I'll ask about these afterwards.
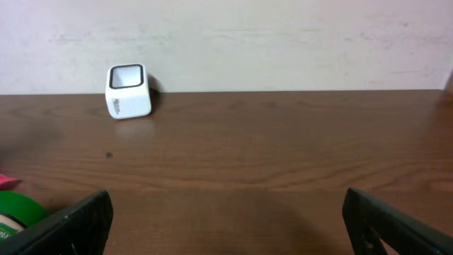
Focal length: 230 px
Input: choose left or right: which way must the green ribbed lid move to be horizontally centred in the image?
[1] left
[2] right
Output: 2
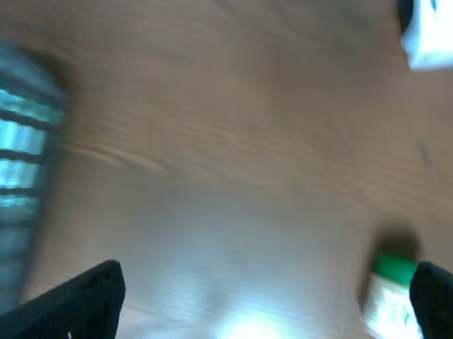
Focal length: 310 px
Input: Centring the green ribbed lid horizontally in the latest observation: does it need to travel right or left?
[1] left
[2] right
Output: 1
